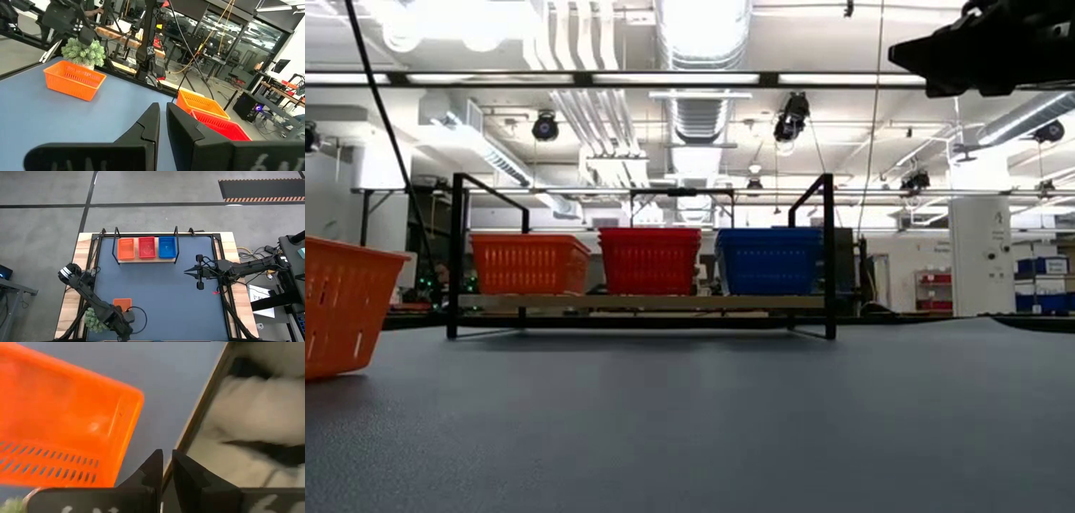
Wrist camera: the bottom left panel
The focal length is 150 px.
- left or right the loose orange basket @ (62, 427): left
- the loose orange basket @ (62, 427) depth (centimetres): 19.6
